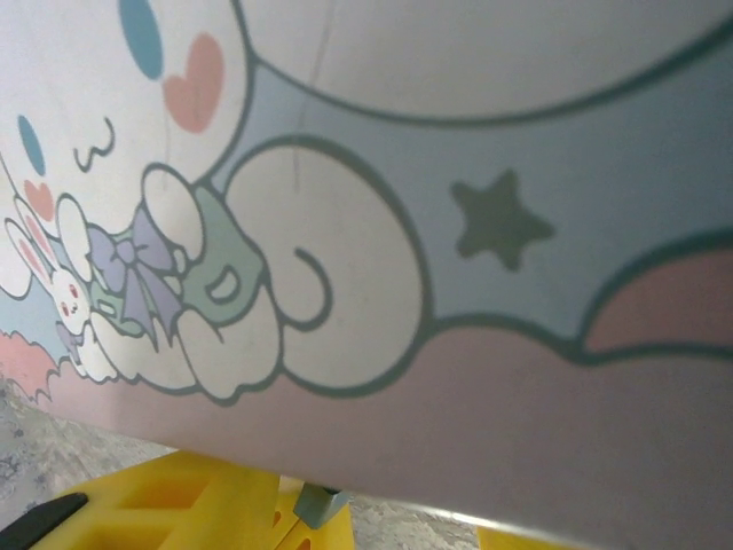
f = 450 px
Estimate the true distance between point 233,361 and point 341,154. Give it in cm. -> 3.5 centimeters.
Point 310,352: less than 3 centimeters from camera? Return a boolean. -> False
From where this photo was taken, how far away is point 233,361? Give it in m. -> 0.064 meters.
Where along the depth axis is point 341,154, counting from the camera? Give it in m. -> 0.044 meters.
